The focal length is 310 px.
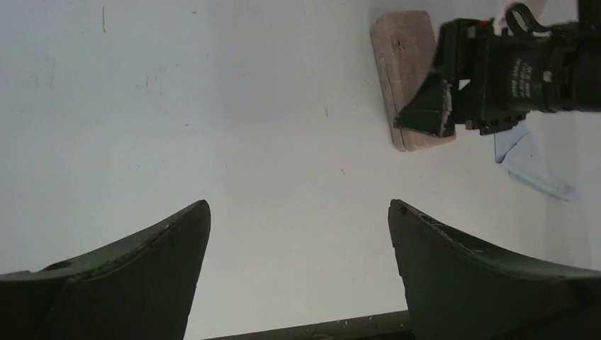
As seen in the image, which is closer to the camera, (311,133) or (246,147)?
(246,147)

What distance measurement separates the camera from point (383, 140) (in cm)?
37.2

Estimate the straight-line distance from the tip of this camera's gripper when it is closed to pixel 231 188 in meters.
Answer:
0.183

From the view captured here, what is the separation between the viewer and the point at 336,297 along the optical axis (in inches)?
13.64

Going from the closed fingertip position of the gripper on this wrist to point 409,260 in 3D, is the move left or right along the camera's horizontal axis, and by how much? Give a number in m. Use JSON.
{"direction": "right", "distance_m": 0.044}

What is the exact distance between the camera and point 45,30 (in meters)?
0.276

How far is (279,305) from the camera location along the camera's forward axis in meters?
0.328

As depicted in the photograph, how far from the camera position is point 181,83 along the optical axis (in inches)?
12.12

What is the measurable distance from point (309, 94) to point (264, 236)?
166 mm

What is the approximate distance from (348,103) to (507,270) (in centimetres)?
31.2

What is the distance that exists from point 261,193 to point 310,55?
0.166 meters

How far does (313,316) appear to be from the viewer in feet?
1.108

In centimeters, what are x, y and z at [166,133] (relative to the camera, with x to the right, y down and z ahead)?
(-13.5, -3.8, 30.2)

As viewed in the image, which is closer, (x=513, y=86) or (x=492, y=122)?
(x=513, y=86)

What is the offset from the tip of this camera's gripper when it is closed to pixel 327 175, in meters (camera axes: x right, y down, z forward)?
(0.030, -0.013, 0.200)

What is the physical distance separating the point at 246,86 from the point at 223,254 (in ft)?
0.588

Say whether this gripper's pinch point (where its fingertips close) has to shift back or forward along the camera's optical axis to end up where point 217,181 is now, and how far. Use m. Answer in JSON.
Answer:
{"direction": "forward", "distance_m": 0.165}

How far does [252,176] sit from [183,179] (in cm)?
7.0

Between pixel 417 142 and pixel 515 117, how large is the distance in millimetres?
95

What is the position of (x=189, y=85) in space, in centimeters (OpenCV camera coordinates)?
(-11.5, -8.8, 31.0)

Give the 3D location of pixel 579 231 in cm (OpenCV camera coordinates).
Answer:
(42.5, 9.3, 46.3)

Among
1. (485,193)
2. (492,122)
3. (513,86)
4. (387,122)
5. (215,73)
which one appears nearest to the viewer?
(513,86)

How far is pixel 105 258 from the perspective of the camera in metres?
0.079

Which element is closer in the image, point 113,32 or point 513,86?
point 513,86

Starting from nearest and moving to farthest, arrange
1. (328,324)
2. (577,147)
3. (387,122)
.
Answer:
1. (328,324)
2. (387,122)
3. (577,147)

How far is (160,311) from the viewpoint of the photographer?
97mm

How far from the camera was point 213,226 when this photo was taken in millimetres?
311
